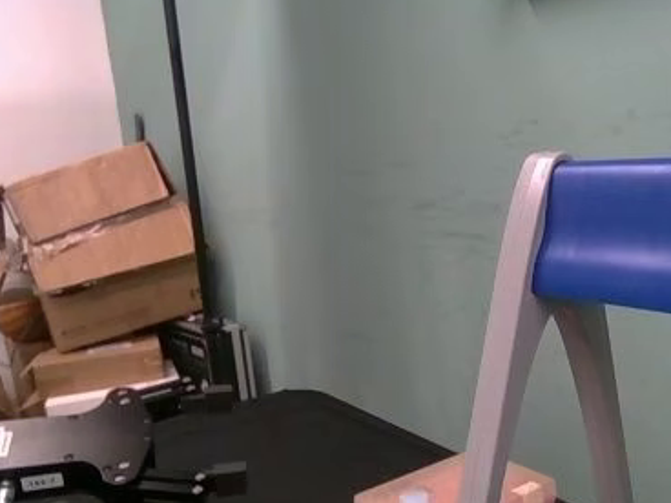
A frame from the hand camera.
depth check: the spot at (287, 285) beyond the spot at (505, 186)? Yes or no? yes
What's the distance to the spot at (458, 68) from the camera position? 98.0 cm
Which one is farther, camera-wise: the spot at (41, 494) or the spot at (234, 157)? the spot at (234, 157)
